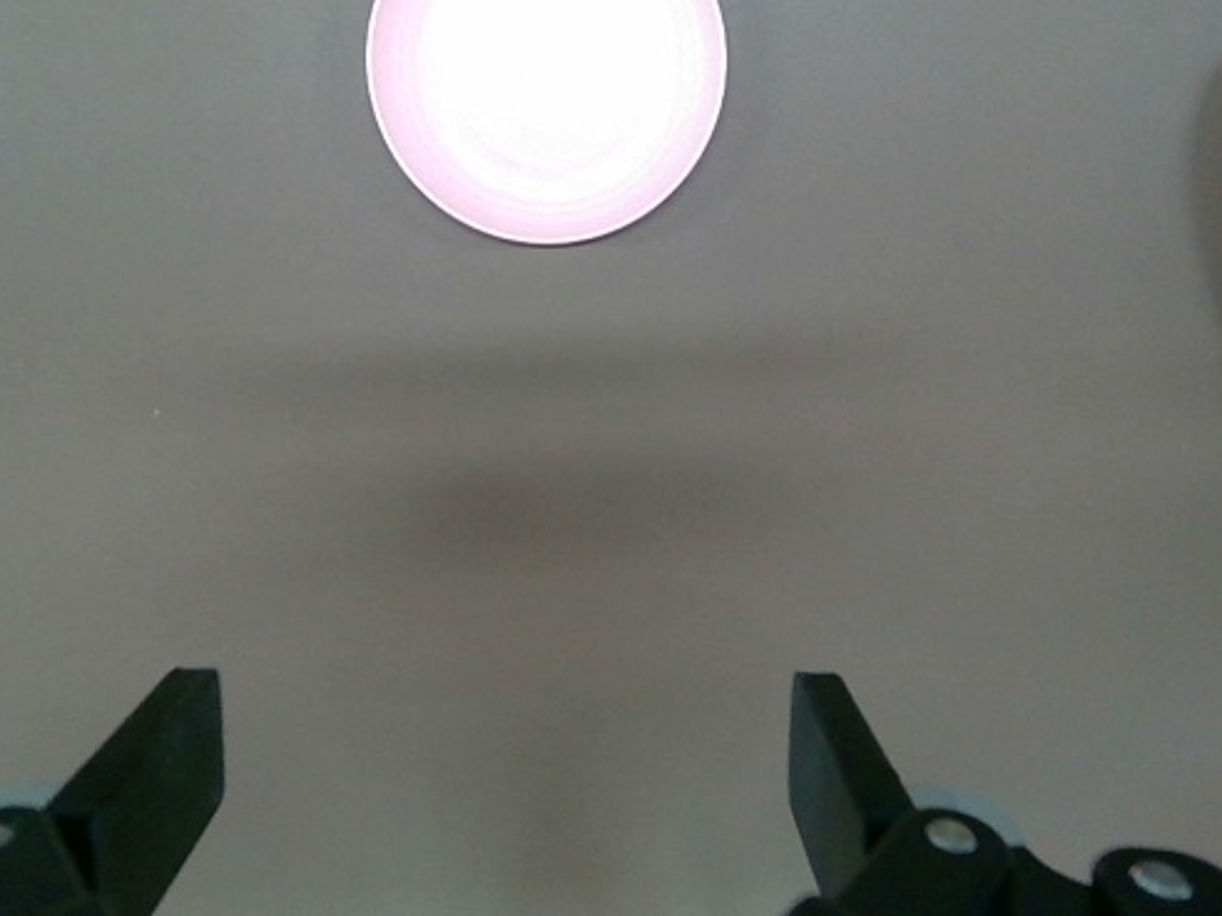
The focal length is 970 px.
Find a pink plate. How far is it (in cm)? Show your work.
Pixel: (548, 56)
Edge pixels: (367, 58), (725, 58)
Apparent size = 725 - 367 = 358 px
Actual size: about 19.7 cm
Depth = focal length * actual size / apparent size = 970 * 19.7 / 358 = 53.4 cm
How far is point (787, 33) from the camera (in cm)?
54.8
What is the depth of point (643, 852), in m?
0.64
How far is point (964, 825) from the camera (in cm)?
10.6
